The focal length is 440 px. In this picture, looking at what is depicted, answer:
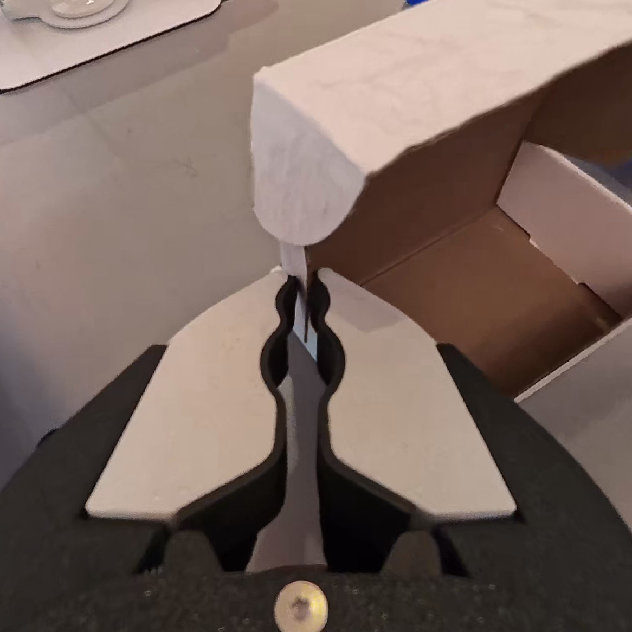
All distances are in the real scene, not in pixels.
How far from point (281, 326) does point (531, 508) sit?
0.193ft

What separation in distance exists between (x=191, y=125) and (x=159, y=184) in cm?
6.1

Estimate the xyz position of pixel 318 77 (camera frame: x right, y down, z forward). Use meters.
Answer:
(0.000, -0.053, 0.095)

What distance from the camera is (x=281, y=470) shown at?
72 mm

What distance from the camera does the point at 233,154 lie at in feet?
1.021

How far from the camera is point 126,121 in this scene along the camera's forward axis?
1.092 feet

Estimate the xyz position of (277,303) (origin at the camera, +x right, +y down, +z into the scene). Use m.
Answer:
(-0.010, -0.003, 0.109)

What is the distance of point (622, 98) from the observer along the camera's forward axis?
169 mm

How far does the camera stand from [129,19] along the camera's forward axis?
391 mm

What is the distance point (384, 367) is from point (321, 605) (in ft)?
0.153

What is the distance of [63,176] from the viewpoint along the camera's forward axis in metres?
0.308

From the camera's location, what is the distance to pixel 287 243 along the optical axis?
0.117 m

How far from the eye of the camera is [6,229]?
287 millimetres

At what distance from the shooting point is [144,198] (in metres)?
0.295

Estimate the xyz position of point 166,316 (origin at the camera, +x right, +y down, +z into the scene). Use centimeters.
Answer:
(-8.7, 0.0, 25.1)

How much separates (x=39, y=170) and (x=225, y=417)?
323 millimetres

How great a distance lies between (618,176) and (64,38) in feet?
1.517
